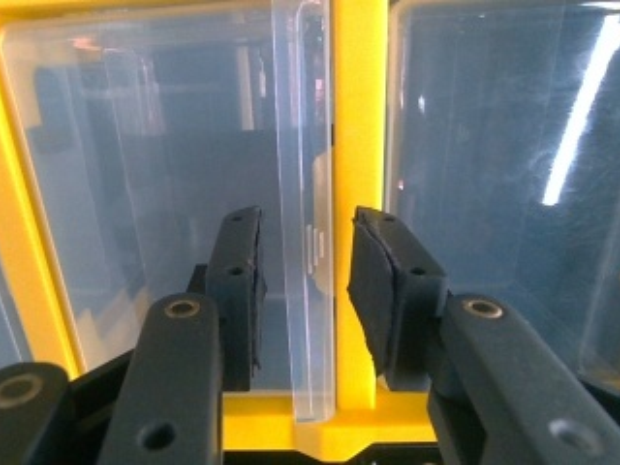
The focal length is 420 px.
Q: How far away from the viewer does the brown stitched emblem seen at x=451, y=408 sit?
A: This image doesn't seem to have a brown stitched emblem in it.
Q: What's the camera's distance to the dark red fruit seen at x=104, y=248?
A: This photo doesn't show any dark red fruit.
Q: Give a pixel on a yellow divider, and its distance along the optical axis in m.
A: x=359, y=117, 0.104 meters
